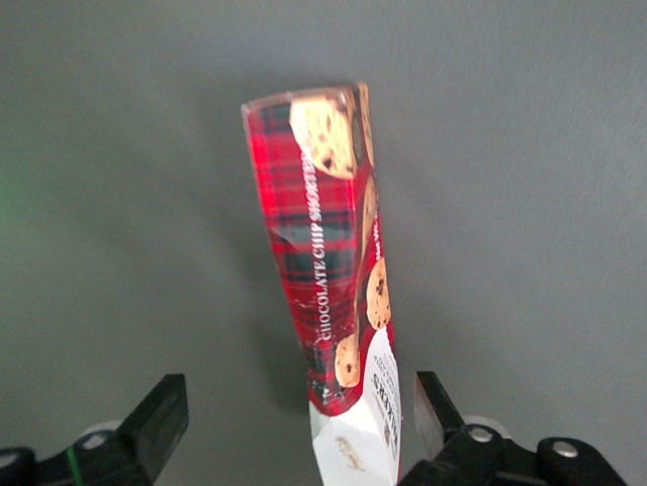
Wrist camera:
depth check: the carton near (326, 249) vs the spot at pixel (267, 315), which is farther
Format: JSON Answer: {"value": "spot at pixel (267, 315)"}
depth check: the spot at pixel (244, 294) vs the spot at pixel (91, 455), which is farther
Format: JSON Answer: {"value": "spot at pixel (244, 294)"}
depth check: the spot at pixel (248, 358) vs the spot at pixel (402, 219), which is farther
Format: JSON Answer: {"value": "spot at pixel (248, 358)"}
Where along the depth axis is the spot at pixel (512, 361), counting from the camera? I need it in cm. Format: JSON Answer: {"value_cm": 27.3}
the spot at pixel (173, 295) further than 47 cm from cam
Format: JSON Answer: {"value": false}
So how far is the spot at pixel (512, 361) from the spot at pixel (402, 219)? I need it in cm. Format: JSON Answer: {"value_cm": 13.1}
how far between the carton near (326, 249) and the spot at pixel (173, 295)
I need it in cm. Format: JSON Answer: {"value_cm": 17.6}
